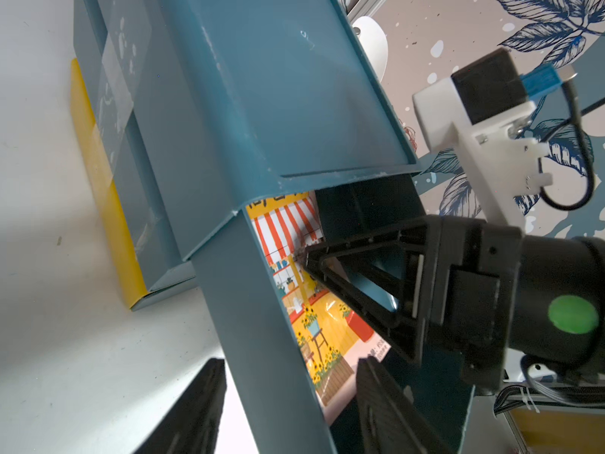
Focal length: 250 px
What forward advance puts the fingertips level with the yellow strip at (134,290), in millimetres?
96 millimetres
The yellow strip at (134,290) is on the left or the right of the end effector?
left
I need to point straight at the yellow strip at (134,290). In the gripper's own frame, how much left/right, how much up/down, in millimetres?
127 millimetres left; 50 millimetres down
